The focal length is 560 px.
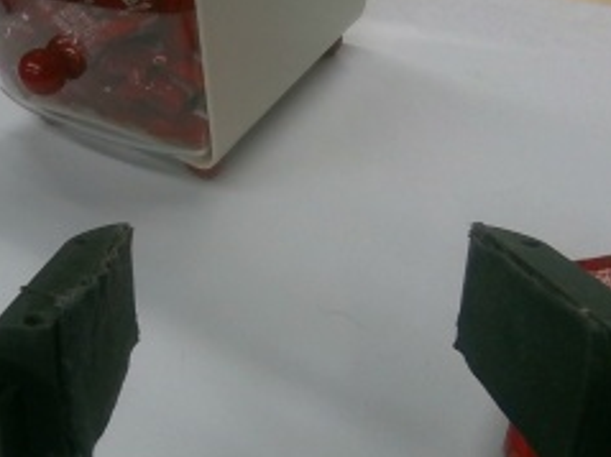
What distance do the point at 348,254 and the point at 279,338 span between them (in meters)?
0.046

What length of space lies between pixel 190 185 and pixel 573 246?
0.153 metres

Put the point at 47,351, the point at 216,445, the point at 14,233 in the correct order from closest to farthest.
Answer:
1. the point at 47,351
2. the point at 216,445
3. the point at 14,233

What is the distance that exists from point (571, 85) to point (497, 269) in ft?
0.821

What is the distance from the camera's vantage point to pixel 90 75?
0.210m

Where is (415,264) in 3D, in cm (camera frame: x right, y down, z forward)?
(4.0, 1.3, 21.1)

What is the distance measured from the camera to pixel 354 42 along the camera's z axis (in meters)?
0.332

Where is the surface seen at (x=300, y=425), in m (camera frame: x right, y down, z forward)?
(-0.002, 0.058, 0.165)

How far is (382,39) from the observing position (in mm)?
336

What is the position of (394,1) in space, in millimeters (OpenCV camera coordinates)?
(58, -151, 373)

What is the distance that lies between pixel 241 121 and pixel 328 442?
12.8cm

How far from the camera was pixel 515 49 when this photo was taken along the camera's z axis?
0.329 m

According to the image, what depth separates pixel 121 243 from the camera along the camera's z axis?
3.42 inches

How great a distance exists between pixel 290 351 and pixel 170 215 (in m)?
0.080

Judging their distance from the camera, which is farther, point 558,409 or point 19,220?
point 19,220

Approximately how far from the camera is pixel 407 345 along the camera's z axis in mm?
185

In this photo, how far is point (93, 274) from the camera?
7.7cm

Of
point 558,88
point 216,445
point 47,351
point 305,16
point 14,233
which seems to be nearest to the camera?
point 47,351

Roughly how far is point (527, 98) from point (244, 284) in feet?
0.600

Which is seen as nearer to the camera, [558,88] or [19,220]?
[19,220]

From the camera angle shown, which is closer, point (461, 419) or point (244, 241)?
point (461, 419)

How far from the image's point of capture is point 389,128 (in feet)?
0.885

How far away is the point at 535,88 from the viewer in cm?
29.9
